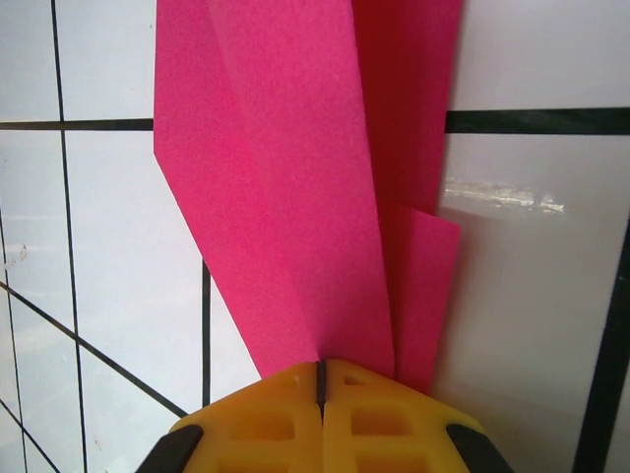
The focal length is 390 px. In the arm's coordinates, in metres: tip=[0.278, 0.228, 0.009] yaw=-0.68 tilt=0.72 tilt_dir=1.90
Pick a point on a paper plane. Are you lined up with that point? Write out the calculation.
Paper plane: pixel (295, 177)
Spot straight below the gripper: (331, 379)
Error right in the picture ≈ -0.001 m
Error up in the picture ≈ 0.048 m
Picture right, in the arm's axes = (cos(yaw), sin(yaw)) = (cos(-0.68), sin(-0.68)) = (0.778, -0.629)
Picture up, in the arm's axes = (-sin(yaw), cos(yaw)) = (0.629, 0.778)
Move = error right × picture right + error up × picture up = -0.001 × (0.778, -0.629) + 0.048 × (0.629, 0.778) = (0.029, 0.038) m
Target = tip + move = (0.278, 0.228) + (0.029, 0.038) = (0.307, 0.266) m
Distance to move = √(0.029² + 0.038²) = 0.048 m
Lined up (within 0.02 m)? 0.048 ≥ 0.02, so no
